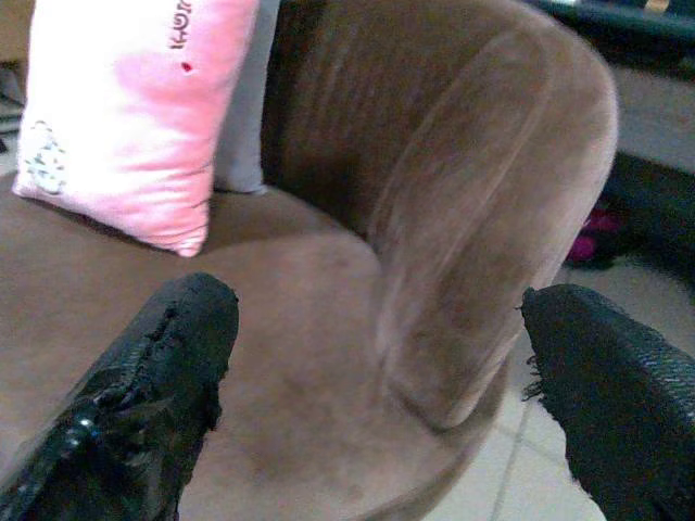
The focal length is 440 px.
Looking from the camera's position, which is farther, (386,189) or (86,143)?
(386,189)

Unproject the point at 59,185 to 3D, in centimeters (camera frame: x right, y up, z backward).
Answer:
(-34.3, 8.5, -52.0)

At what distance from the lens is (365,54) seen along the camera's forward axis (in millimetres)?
633

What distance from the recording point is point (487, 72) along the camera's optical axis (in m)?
0.49

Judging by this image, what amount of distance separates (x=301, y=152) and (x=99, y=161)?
0.993 feet

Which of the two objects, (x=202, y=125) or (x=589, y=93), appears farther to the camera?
(x=202, y=125)

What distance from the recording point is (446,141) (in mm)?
484

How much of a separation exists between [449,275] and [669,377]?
309 millimetres

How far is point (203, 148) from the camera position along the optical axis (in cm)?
51.0

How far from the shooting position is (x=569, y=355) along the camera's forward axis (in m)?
0.08

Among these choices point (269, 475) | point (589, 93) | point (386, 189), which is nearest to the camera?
point (269, 475)

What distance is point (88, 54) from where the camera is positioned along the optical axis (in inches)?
18.51

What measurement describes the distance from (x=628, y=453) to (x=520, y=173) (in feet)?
1.11

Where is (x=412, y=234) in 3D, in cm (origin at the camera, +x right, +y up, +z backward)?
(6.4, 2.2, -44.4)

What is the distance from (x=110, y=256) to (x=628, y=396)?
1.805 ft

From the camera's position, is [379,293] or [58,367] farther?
[379,293]

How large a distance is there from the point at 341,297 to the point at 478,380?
0.693 feet

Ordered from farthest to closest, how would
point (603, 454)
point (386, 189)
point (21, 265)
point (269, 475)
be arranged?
point (386, 189)
point (21, 265)
point (269, 475)
point (603, 454)

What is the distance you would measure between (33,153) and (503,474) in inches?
34.74

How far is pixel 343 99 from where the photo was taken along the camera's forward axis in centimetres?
65.1

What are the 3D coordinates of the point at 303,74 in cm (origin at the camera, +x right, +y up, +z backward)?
(-7.0, 28.4, -68.3)

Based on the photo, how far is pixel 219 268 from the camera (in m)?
0.53

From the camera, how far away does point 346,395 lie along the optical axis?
1.434ft
